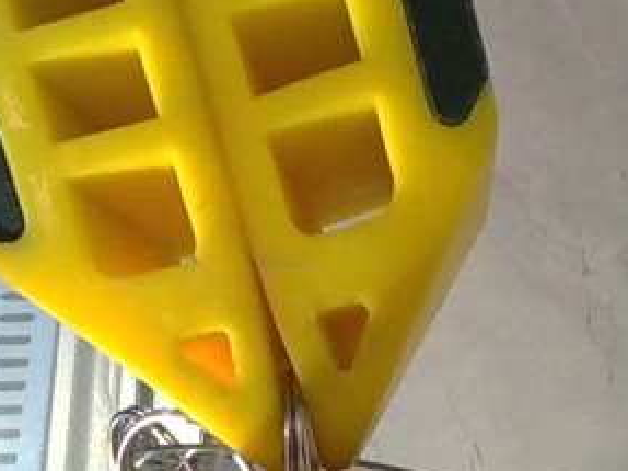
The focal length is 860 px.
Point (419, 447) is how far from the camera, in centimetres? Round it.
approximately 37 cm

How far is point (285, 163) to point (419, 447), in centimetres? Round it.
approximately 31 cm

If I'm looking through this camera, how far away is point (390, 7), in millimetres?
approximately 75 mm

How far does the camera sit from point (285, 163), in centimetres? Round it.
approximately 8 cm

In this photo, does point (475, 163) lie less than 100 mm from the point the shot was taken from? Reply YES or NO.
YES

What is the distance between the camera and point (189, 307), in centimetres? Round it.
approximately 8 cm

